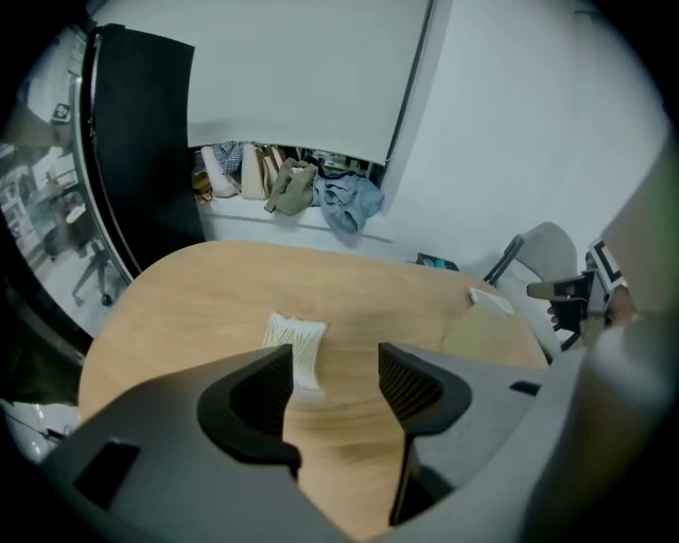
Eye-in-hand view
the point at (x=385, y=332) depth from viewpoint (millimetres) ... 241
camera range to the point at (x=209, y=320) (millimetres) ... 185
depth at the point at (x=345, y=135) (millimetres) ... 650
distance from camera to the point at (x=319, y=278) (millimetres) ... 296
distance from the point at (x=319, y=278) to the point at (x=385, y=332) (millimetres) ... 149
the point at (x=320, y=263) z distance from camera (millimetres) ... 326
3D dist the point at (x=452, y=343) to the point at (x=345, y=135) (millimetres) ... 898
